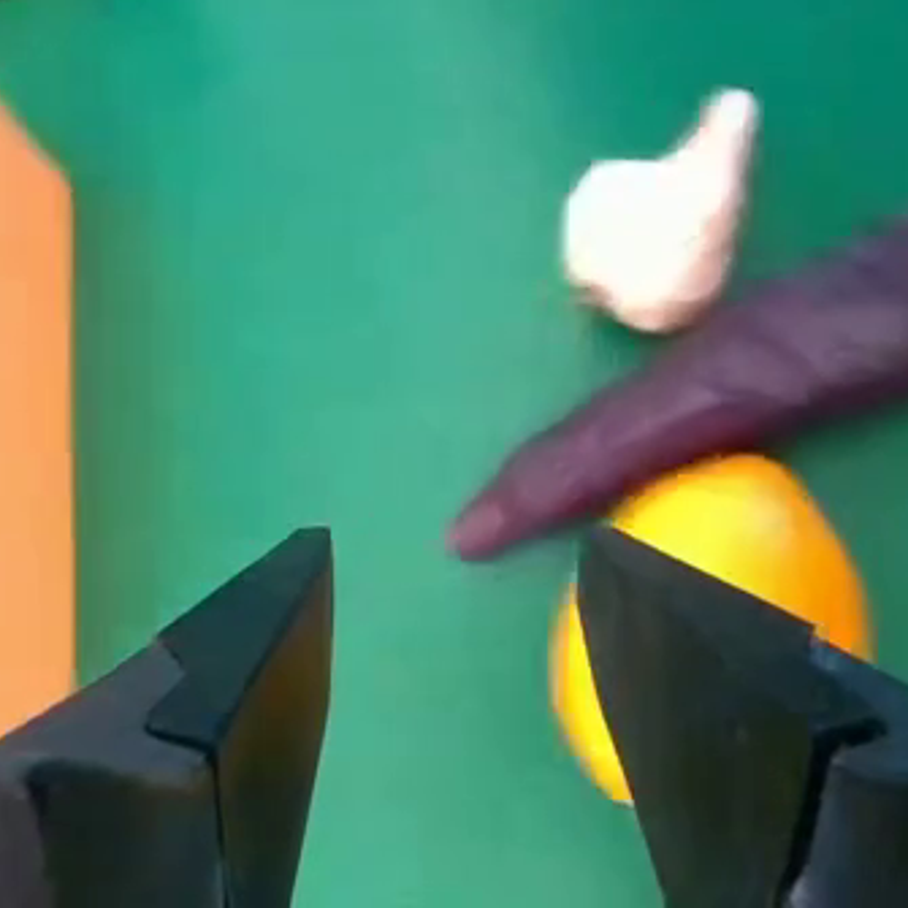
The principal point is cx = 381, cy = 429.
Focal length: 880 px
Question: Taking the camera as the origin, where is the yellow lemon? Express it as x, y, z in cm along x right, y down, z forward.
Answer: (7.0, 1.7, 17.5)

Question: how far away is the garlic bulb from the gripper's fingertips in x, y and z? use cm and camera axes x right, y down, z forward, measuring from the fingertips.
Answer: (5.1, -6.9, 8.7)

